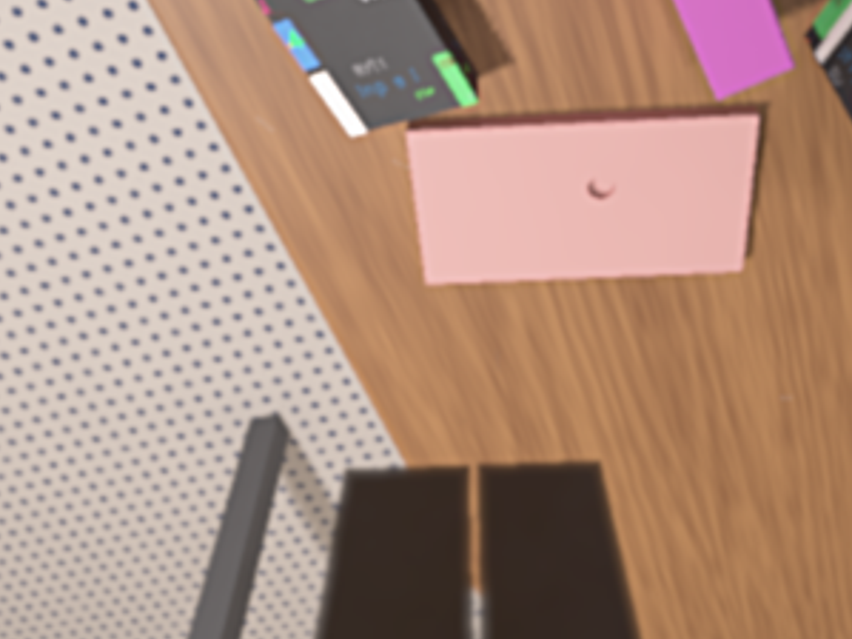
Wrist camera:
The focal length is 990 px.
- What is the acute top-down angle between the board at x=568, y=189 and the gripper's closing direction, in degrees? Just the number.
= 3
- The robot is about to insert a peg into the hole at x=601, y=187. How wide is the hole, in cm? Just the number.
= 1.1
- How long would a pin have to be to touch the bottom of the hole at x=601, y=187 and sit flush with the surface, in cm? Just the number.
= 0.4
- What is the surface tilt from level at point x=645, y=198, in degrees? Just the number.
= 0
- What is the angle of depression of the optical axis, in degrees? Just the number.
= 49
